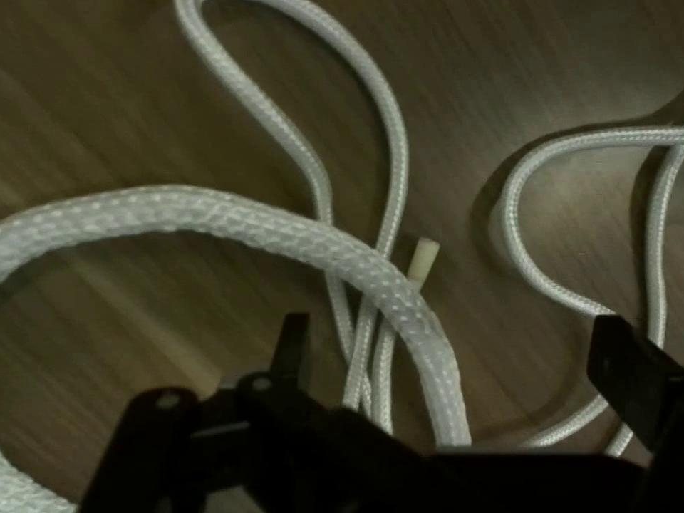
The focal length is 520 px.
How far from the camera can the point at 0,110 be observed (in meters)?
0.148

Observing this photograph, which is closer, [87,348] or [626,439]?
[87,348]

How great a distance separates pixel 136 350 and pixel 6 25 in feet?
0.335

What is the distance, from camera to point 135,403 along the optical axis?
107 millimetres

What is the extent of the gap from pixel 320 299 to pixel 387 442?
9.8 cm

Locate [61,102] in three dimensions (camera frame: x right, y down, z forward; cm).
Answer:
(-8.0, -4.4, 15.1)

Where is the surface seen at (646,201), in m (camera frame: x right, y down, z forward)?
(0.115, -0.021, 0.195)

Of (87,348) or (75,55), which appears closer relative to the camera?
(75,55)

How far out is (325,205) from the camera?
0.561 feet

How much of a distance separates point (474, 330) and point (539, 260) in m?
0.036

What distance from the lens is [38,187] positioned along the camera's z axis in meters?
0.156

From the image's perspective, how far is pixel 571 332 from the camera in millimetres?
207

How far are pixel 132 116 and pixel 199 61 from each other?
2.5 centimetres

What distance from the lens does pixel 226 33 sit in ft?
0.502

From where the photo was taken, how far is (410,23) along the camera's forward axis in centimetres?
16.1

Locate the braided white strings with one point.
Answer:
(166, 209)

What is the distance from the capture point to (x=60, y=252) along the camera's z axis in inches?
6.41

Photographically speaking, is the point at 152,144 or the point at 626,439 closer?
the point at 152,144
